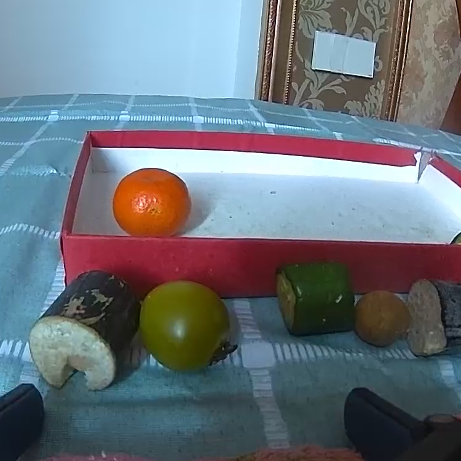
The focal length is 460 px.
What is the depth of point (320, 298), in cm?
18.8
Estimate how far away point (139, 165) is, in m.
0.358
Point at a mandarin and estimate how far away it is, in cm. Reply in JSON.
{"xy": [152, 201], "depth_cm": 24.2}
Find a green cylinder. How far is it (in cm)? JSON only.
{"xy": [316, 298], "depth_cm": 18.8}
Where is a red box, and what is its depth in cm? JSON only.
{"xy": [269, 260], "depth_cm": 20.8}
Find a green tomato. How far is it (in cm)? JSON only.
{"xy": [184, 334], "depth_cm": 16.3}
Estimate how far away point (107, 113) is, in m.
0.540
